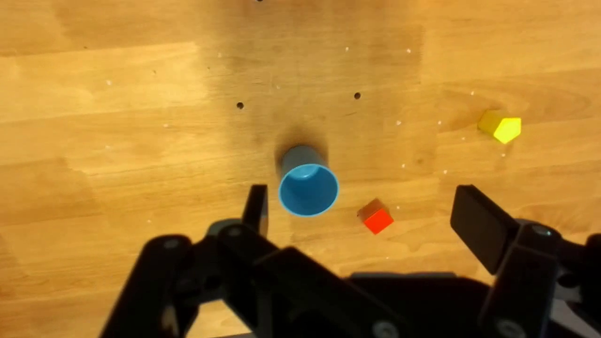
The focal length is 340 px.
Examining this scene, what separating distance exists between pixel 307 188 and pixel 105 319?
1.439 feet

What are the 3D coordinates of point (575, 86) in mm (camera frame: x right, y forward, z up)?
(400, 503, 122)

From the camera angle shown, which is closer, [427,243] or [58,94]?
[58,94]

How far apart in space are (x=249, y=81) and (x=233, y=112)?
48mm

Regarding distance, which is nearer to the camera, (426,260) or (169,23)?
(169,23)

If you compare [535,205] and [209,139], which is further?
[535,205]

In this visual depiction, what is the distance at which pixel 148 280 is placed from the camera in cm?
9.0

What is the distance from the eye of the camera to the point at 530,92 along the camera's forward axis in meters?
0.500

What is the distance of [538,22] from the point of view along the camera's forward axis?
0.460 meters

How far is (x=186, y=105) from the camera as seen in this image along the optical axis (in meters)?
0.460

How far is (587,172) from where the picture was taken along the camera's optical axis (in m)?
0.573

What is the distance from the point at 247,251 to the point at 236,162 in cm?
40.8

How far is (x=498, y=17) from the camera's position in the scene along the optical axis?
1.482 feet

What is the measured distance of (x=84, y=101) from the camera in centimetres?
44.6

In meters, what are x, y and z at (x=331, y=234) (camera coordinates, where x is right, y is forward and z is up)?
(0.051, 0.575, -0.108)

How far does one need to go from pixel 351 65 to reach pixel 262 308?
41.2cm

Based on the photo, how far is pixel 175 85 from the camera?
0.448 m
